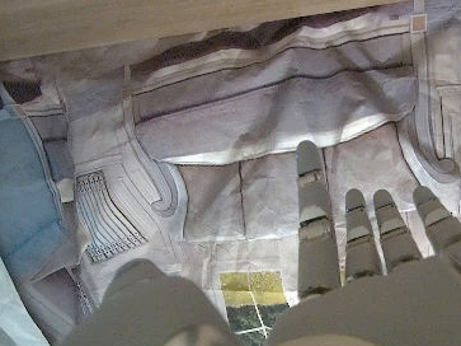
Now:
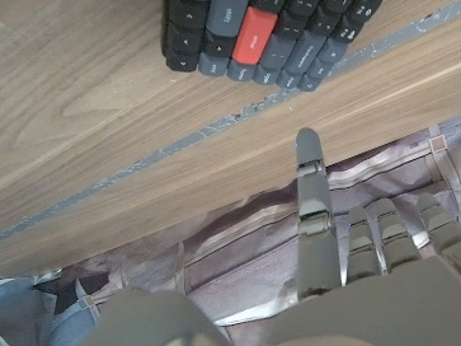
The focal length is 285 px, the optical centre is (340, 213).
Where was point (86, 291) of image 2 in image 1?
[15, 99]
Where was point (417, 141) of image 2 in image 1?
[398, 14]
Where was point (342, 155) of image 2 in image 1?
[318, 7]
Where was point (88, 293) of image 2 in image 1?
[17, 101]
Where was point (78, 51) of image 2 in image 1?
out of view
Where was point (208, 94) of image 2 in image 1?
out of view
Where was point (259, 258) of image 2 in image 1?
[216, 104]
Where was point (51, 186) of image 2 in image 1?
out of view
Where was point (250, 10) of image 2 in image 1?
out of view
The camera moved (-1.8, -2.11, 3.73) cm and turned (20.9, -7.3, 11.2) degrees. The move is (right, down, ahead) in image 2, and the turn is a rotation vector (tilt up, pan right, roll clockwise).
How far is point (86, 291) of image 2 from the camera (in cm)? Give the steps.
Match in image 1: (15, 99)
Lens distortion: small, but non-square pixels can throw off triangulation
Depth ≈ 74.3 cm
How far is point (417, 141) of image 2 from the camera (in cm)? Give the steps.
Match in image 1: (398, 14)
Lens distortion: small, but non-square pixels can throw off triangulation
Depth ≈ 51.5 cm
